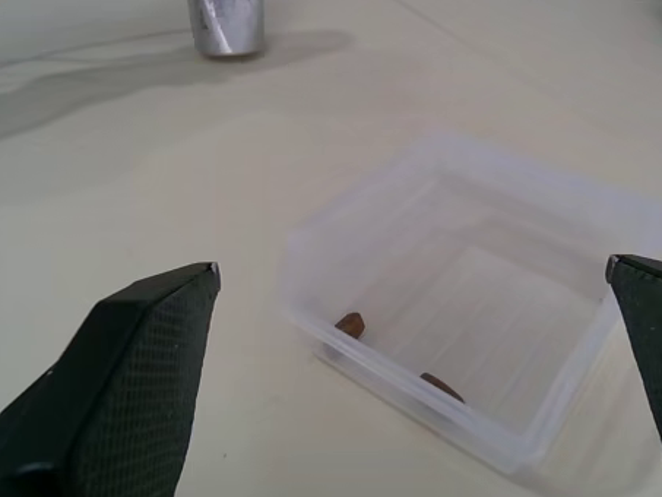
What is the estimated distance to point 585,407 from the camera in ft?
0.66

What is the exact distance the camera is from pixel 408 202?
0.969 feet

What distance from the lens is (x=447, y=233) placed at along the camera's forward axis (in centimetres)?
27.7

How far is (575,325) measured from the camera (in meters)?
0.23

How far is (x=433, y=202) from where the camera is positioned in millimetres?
295

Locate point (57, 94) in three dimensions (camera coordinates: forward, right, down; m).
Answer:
(0.412, -0.189, -0.108)

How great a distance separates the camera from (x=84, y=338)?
0.238 ft

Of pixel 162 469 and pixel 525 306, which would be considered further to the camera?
pixel 525 306

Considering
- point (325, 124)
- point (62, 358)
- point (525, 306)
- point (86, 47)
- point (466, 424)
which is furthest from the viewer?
point (86, 47)

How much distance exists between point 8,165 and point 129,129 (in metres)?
0.07

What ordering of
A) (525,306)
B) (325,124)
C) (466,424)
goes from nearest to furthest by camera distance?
(466,424) → (525,306) → (325,124)

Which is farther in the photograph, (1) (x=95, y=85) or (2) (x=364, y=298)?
(1) (x=95, y=85)

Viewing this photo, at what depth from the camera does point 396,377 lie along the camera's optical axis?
0.654 feet

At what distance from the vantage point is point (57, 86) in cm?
42.3

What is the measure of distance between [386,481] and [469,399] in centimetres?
4.2

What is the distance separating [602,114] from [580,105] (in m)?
0.02

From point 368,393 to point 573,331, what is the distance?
8.7 centimetres

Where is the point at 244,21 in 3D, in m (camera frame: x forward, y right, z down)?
(0.418, -0.062, -0.165)

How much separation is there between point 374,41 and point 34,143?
26.7cm

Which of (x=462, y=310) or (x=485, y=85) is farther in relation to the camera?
(x=485, y=85)

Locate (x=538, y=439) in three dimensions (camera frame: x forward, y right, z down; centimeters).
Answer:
(18.7, 6.8, 6.2)

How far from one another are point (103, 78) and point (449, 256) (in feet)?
1.00

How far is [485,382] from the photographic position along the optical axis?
0.692 ft
